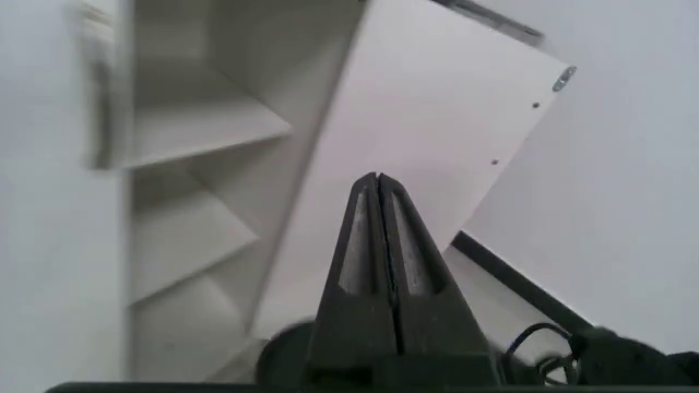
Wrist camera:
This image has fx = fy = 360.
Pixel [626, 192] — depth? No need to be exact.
Approximately 0.99 m
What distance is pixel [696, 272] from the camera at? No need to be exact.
Approximately 0.92 m
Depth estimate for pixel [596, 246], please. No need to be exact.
Approximately 1.02 m
